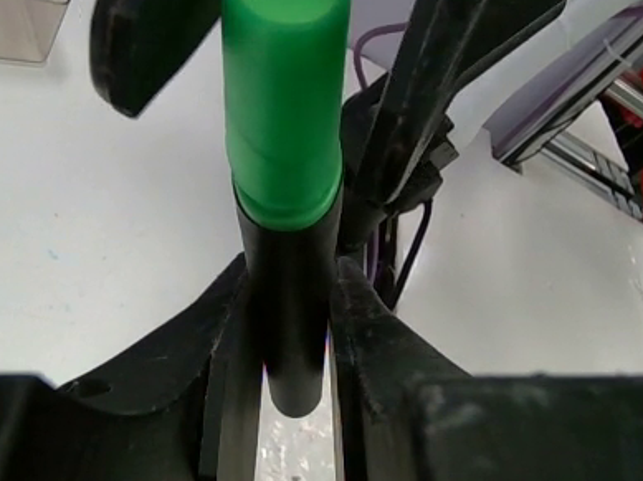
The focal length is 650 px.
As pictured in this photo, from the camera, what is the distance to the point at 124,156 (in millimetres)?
478

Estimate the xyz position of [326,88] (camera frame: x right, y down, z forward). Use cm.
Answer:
(0.1, -1.9, 7.9)

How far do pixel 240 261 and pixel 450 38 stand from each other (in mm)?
77

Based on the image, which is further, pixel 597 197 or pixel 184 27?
pixel 597 197

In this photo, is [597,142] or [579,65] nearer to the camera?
[579,65]

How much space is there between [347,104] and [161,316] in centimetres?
19.5

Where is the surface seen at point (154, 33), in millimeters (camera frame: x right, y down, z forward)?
(-18, -23, 69)

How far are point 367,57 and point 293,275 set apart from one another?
2.290ft

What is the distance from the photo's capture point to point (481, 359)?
0.570 meters

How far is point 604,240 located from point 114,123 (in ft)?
2.090

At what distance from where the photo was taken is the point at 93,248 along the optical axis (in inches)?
16.46

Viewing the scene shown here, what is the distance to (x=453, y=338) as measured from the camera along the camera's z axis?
56.5 cm

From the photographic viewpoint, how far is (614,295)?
76.7 cm

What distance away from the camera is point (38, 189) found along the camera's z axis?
0.421 meters

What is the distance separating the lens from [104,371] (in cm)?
8.0

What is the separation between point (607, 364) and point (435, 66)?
26.90 inches

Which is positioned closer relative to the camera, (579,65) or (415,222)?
(415,222)

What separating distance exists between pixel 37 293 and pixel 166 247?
95 mm

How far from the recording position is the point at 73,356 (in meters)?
0.372

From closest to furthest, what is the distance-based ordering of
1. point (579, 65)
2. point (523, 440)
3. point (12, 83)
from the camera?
point (523, 440)
point (12, 83)
point (579, 65)

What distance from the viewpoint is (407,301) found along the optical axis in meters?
0.560

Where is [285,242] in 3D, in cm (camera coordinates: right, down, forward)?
(-0.6, 0.0, 10.0)

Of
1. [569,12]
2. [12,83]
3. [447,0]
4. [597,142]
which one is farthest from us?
[597,142]
